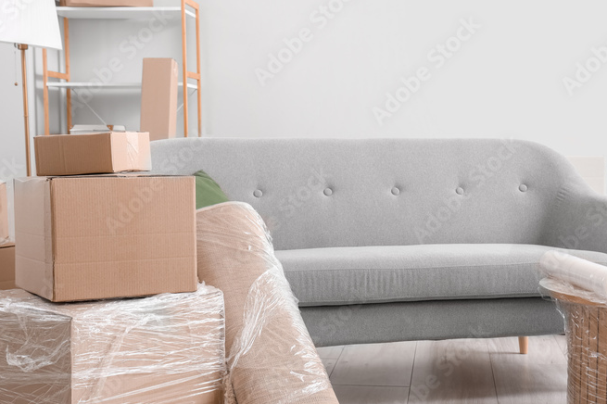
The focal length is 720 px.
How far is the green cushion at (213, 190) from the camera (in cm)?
203.5
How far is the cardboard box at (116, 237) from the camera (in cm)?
144.7
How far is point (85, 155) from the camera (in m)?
1.45
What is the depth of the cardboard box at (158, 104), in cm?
326.0
